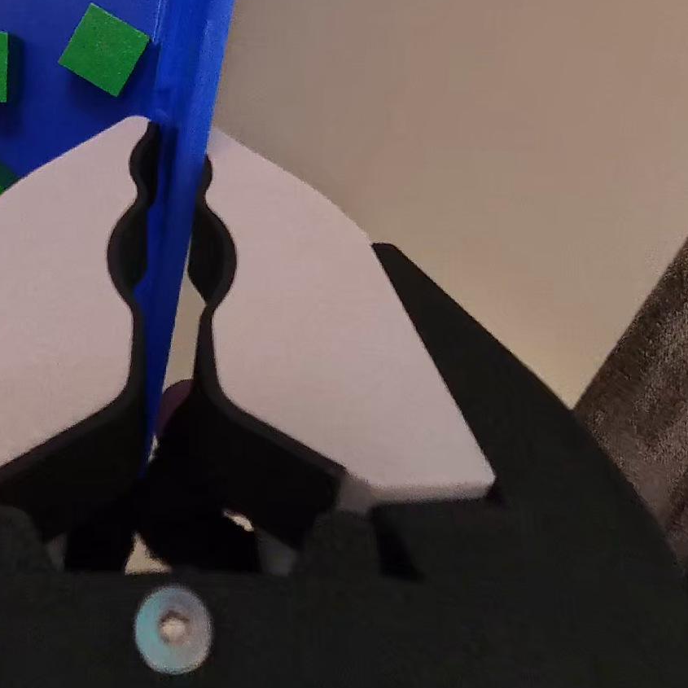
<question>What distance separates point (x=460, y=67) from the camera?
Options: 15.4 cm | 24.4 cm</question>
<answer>24.4 cm</answer>
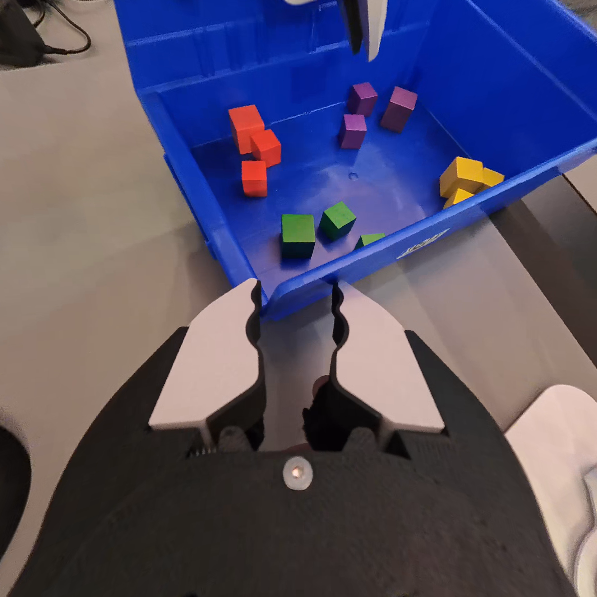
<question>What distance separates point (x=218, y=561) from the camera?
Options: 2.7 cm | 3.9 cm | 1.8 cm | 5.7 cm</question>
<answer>3.9 cm</answer>
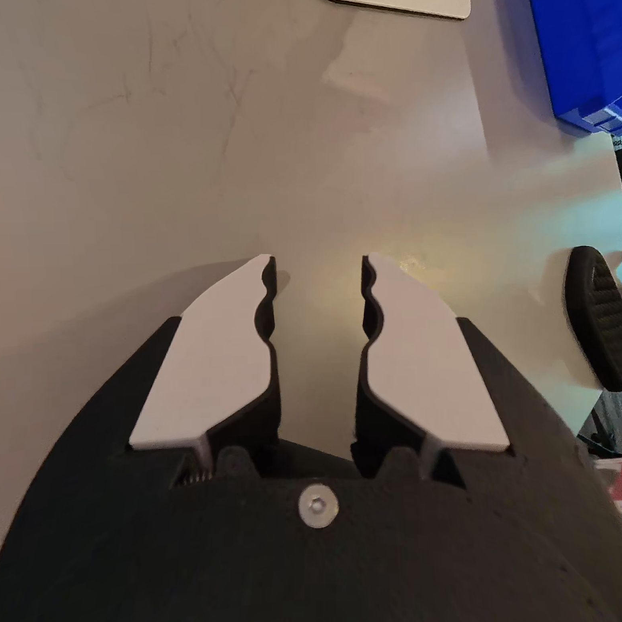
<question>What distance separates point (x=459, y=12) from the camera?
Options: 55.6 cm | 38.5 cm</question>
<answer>38.5 cm</answer>
